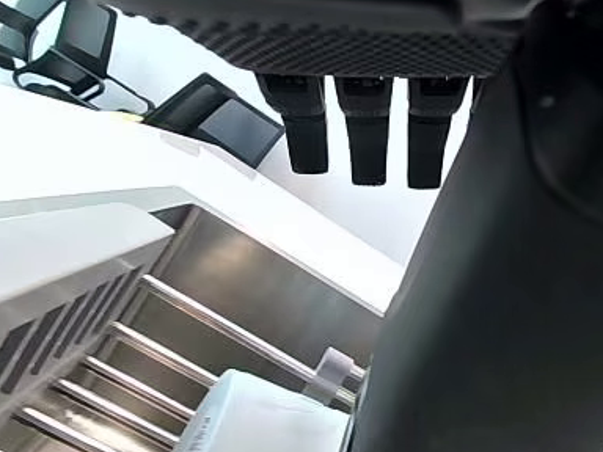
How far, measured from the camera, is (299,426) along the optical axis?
16.8cm

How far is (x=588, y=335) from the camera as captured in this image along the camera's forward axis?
0.160ft

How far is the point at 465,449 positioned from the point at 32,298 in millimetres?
154

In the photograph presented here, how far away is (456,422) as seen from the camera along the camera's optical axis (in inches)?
2.42

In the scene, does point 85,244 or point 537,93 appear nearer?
point 537,93

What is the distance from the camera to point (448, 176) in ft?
0.199

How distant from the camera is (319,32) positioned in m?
0.070

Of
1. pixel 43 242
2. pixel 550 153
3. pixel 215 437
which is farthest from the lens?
pixel 43 242

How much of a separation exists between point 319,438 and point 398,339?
11.6cm

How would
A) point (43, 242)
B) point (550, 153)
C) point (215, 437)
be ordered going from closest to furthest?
point (550, 153) < point (215, 437) < point (43, 242)

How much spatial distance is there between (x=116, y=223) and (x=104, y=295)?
40mm

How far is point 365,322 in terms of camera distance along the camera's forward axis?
402 millimetres

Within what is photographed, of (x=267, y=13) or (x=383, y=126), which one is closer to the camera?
(x=267, y=13)

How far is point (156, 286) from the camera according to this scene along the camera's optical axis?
294 mm

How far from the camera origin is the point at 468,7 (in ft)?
0.158

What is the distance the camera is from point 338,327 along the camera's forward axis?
0.402m

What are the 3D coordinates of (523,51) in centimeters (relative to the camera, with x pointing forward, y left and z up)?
(4.7, -2.4, 1.9)

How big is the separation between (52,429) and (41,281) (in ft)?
0.264

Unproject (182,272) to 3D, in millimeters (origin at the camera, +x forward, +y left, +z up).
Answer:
(400, 92, -36)

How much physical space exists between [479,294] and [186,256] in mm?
365

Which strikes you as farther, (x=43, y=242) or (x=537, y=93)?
(x=43, y=242)

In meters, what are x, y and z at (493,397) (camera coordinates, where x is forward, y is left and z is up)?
(0.057, -0.024, -0.022)

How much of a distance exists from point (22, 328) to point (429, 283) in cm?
16.0
